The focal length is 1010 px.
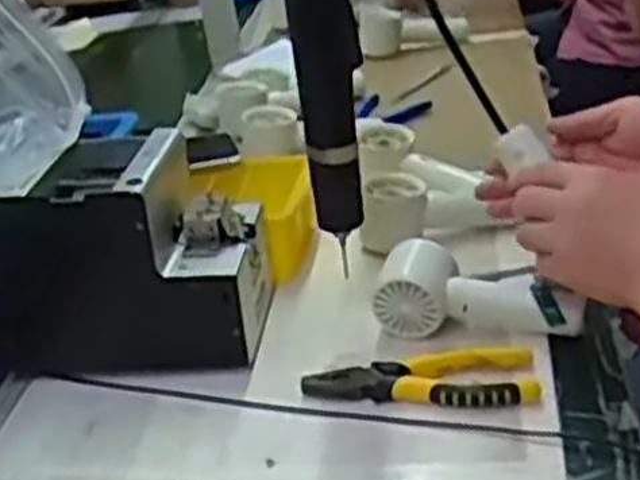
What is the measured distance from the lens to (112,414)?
2.246 feet

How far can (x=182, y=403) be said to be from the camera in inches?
27.31

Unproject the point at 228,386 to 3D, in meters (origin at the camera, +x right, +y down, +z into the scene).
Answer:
(-0.064, 0.102, 0.704)

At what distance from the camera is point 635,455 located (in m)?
0.589

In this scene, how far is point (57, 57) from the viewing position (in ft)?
2.361

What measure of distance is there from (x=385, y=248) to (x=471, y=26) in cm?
59.9

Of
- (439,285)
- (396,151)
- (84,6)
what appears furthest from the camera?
(84,6)

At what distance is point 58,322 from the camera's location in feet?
2.332

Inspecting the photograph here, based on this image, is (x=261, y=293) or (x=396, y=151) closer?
(x=261, y=293)

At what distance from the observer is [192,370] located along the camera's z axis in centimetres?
71.4

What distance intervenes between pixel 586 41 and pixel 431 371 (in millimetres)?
1206

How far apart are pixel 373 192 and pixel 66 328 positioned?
277 millimetres

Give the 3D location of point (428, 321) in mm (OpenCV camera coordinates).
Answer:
(77, 58, 715)

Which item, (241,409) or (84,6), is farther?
(84,6)

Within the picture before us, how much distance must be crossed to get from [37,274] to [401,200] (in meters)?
0.303

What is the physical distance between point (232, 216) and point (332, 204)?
0.305ft

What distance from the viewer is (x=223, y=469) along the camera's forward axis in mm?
622

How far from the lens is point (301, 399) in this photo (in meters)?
0.670

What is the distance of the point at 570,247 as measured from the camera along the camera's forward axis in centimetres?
62.7

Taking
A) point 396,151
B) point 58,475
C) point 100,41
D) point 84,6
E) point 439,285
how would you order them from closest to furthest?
point 58,475, point 439,285, point 396,151, point 100,41, point 84,6

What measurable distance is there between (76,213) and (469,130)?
57.2 centimetres

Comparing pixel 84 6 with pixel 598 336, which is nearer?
pixel 598 336

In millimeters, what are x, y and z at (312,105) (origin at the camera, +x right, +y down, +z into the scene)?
(-5, -87, 653)
